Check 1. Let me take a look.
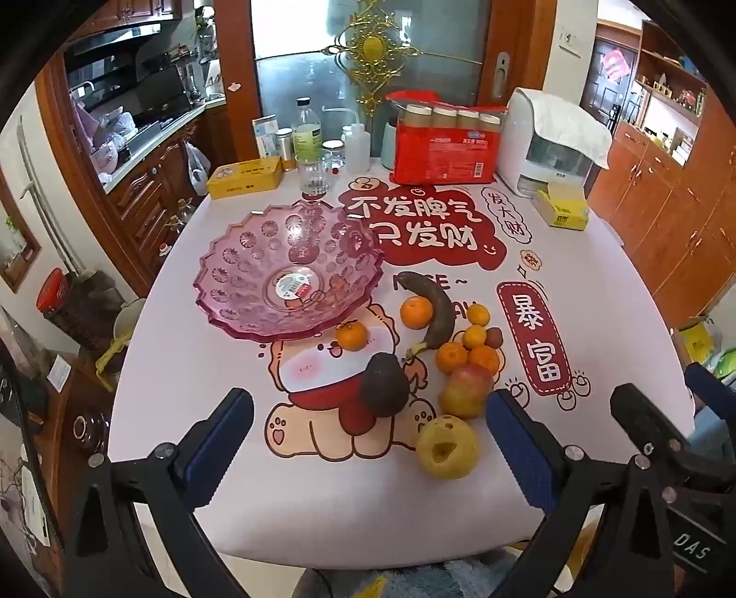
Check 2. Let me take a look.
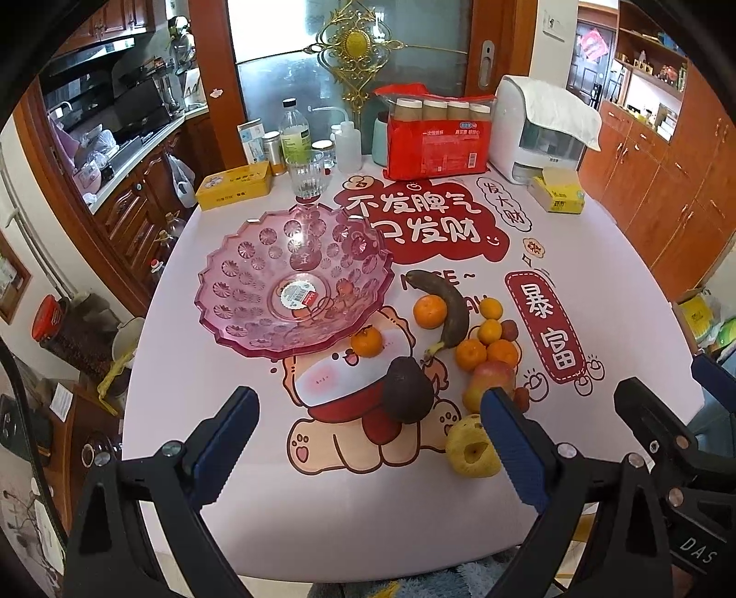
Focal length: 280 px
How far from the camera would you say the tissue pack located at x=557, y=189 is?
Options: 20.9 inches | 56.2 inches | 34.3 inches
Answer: 20.9 inches
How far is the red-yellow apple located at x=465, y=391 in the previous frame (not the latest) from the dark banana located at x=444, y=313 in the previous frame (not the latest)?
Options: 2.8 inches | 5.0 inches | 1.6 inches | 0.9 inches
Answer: 5.0 inches
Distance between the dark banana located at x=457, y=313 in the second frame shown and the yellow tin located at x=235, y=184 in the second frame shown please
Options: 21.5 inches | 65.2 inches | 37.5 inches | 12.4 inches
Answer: 21.5 inches
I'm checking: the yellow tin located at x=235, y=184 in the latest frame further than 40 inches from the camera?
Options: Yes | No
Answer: No
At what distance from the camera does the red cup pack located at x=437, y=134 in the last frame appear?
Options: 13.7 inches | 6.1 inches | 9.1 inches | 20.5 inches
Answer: 20.5 inches
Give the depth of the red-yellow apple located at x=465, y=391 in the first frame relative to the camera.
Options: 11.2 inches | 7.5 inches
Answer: 11.2 inches
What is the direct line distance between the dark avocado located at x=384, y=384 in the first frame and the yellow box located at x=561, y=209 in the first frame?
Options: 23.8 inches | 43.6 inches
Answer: 23.8 inches
